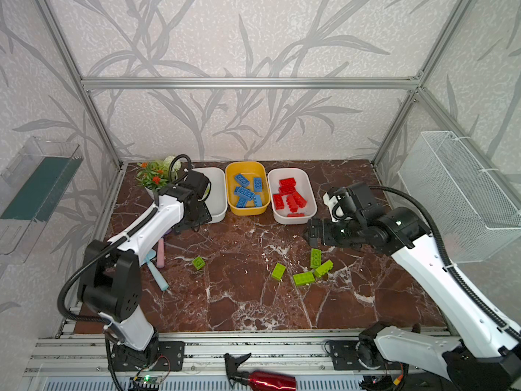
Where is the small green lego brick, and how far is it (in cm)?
(279, 270), 89.9 cm
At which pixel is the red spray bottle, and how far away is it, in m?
(256, 380), 0.681 m
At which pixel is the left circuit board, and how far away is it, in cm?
(150, 381), 71.3 cm
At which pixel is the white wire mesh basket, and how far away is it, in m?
(488, 226), 0.598 m
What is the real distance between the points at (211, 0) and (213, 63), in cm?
18.6
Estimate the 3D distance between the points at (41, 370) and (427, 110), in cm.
140.6
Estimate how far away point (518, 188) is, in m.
0.654
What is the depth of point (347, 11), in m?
0.815
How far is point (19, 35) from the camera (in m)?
0.717
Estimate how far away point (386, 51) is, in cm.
90.1
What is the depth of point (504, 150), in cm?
69.0
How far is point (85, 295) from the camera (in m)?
0.476
